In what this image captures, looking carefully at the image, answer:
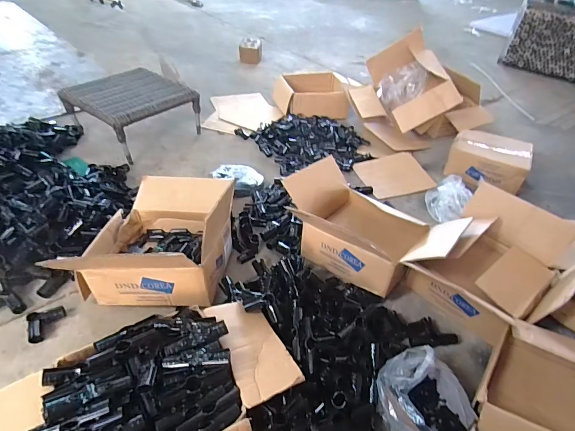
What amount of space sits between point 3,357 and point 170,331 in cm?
46.9

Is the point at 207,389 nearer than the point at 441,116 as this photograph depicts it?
Yes

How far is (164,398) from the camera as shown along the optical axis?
2.098 feet

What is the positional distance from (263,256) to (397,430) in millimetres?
668

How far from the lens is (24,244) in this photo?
1083 mm

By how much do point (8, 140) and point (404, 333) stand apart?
163.5 cm

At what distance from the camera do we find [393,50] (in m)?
2.020

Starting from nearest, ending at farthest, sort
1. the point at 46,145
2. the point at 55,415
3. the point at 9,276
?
the point at 55,415 < the point at 9,276 < the point at 46,145

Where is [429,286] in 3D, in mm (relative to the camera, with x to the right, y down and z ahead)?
(432, 219, 1018)

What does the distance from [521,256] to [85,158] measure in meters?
1.753

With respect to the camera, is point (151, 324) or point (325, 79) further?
point (325, 79)

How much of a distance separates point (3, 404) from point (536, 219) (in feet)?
4.507

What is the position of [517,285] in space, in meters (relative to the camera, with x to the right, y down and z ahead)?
(0.693, 0.210, 0.988)

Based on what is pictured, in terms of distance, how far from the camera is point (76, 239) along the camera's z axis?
3.577 ft

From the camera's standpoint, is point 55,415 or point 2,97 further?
point 2,97

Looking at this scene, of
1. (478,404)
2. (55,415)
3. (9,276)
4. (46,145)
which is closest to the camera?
(55,415)

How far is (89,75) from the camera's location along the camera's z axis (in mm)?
2418

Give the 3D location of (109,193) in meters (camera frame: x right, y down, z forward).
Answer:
(-0.607, -0.066, 1.272)

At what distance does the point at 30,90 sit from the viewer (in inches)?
83.53

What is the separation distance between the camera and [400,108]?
6.329 feet

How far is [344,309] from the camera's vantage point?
864 mm

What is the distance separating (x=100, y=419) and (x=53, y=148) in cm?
135.4

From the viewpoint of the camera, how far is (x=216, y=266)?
980 mm
